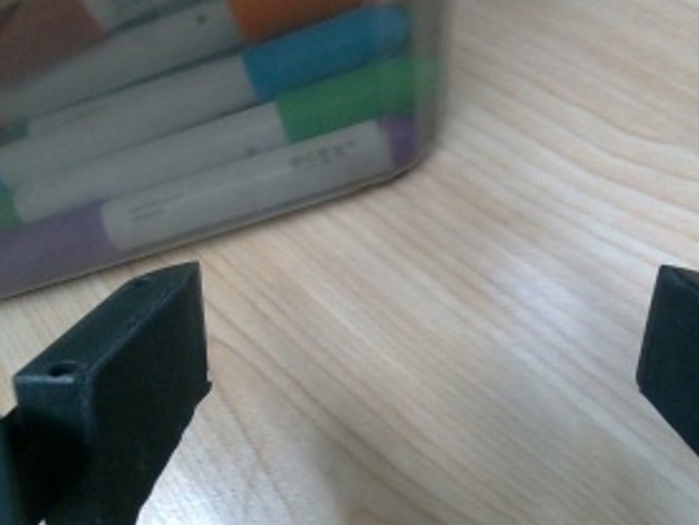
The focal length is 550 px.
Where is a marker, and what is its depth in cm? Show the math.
Location: (334, 162)
Edge pixels: (176, 182), (192, 235)
Apparent size = sqrt((192 - 176)^2 + (235 - 182)^2) = 55 px
True size ≈ 1.6 cm
Depth = focal length * true size / apparent size = 550 * 1.6 / 55 = 16.0 cm
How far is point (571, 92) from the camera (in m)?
0.172
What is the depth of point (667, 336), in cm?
8.8
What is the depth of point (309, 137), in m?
0.157
